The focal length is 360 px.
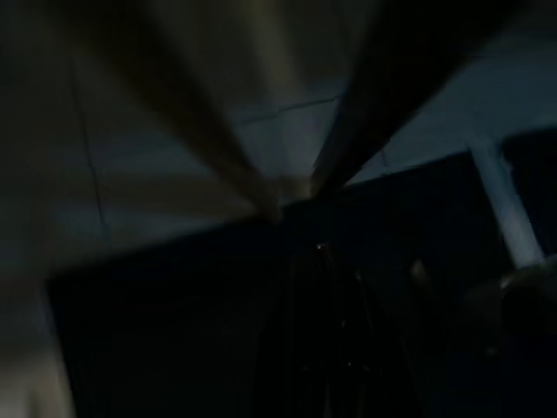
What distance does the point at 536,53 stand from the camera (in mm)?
768

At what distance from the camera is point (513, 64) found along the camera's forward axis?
2.495ft

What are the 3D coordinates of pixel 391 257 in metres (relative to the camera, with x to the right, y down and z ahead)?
(0.214, 0.096, 0.698)

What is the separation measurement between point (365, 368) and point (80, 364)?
0.78 m

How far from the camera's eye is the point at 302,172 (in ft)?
2.36

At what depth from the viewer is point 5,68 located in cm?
81.4

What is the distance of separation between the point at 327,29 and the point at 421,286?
589 millimetres

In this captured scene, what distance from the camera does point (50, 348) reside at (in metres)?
0.69

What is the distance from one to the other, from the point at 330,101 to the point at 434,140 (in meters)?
0.23

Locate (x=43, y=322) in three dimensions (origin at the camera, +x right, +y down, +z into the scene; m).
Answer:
(-0.469, 0.225, 0.692)

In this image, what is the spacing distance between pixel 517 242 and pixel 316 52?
57.5cm

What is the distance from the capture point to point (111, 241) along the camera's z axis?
708mm

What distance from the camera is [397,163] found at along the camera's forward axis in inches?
28.33

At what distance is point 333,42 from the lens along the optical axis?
0.79 metres

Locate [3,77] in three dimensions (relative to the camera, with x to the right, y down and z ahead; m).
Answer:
(-0.636, -0.300, 0.807)

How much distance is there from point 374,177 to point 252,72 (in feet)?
1.14

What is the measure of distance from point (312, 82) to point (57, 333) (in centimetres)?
73.0

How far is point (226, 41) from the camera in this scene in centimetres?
79.3
